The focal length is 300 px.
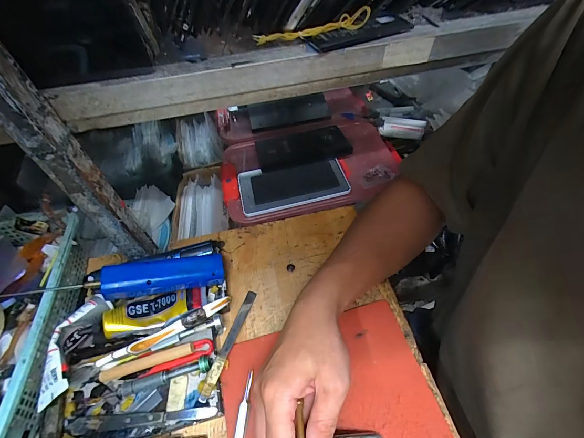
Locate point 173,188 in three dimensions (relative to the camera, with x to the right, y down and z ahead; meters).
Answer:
(-0.266, -0.068, 0.676)

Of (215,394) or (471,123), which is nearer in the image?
(471,123)

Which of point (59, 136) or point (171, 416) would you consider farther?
point (171, 416)

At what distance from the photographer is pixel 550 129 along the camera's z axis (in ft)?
0.703

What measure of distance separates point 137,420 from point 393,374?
25.8 cm

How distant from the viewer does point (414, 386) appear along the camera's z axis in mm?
308

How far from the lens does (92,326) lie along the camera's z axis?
0.335m

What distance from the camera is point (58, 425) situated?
0.956ft

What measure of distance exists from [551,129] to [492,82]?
71 millimetres

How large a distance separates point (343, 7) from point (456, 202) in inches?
9.07

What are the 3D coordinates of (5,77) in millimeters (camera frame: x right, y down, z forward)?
(-207, -102, 217)

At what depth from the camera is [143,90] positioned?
0.884 ft

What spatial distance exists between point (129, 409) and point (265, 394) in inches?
6.46

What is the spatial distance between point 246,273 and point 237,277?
0.040 feet

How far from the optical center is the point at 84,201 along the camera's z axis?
1.018 ft

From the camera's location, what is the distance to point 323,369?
0.248m

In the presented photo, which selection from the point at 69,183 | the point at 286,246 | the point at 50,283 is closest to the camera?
the point at 69,183

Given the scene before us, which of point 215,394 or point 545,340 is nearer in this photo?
point 545,340

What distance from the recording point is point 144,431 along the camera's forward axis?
0.963ft

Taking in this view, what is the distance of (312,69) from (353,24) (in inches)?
2.16

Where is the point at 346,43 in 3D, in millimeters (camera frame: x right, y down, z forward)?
(49, -158, 270)

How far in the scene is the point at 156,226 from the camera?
0.576 metres

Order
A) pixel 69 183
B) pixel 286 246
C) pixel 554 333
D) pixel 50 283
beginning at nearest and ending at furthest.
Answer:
1. pixel 554 333
2. pixel 69 183
3. pixel 50 283
4. pixel 286 246
